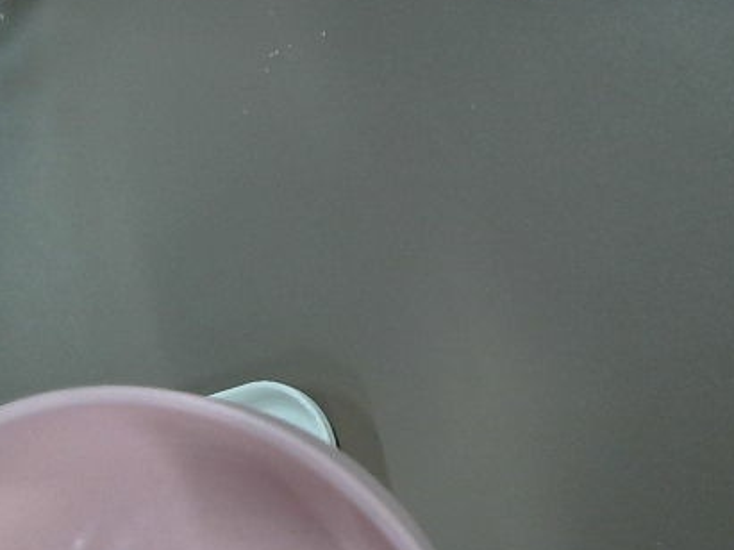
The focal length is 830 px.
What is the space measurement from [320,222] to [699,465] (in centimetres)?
19.0

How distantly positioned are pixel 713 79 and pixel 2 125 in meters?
0.376

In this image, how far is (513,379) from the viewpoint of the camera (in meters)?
0.330

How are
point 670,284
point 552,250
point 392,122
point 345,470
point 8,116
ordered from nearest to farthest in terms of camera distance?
1. point 345,470
2. point 670,284
3. point 552,250
4. point 392,122
5. point 8,116

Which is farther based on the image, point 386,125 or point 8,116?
point 8,116

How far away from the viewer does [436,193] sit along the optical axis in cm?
35.2

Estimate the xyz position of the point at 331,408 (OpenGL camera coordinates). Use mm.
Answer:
(-16, -59, -367)

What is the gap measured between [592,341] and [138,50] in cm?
27.5

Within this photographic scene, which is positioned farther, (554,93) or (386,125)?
(386,125)

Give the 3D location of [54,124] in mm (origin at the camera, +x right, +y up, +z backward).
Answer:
(-168, 81, -459)

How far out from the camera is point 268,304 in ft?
1.270

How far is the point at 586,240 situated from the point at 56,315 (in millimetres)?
284

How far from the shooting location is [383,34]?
0.370 m

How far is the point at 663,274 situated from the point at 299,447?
18.0 centimetres

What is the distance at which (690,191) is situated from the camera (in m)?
0.304

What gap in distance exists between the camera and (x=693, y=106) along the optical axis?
0.306 metres

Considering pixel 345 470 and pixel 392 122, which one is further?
pixel 392 122

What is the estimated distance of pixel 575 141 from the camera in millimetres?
326

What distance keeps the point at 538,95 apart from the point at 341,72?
94 millimetres

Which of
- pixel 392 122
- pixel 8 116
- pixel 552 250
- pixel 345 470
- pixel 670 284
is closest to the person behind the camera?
pixel 345 470

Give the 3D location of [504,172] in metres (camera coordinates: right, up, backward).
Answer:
(0.057, 0.042, -0.339)

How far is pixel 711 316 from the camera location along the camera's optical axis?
0.974 ft

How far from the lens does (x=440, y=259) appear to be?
1.145 ft
